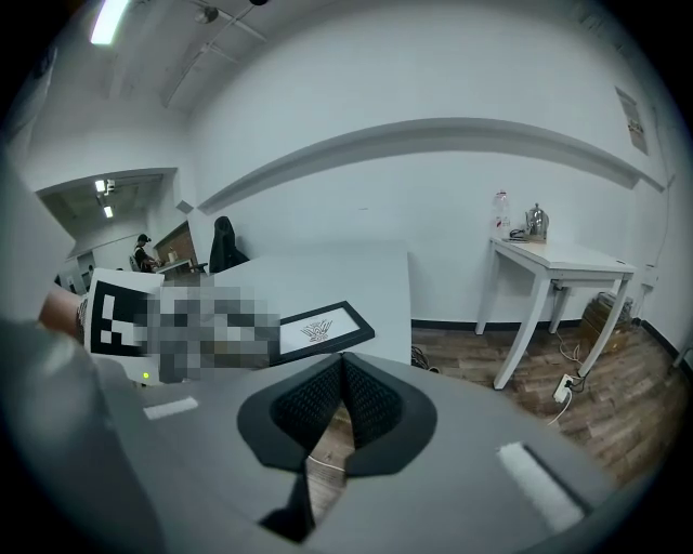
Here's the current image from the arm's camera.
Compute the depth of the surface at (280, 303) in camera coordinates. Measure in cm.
39.0
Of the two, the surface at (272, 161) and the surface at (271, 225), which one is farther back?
surface at (271, 225)
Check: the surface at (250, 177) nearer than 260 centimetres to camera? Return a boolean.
True
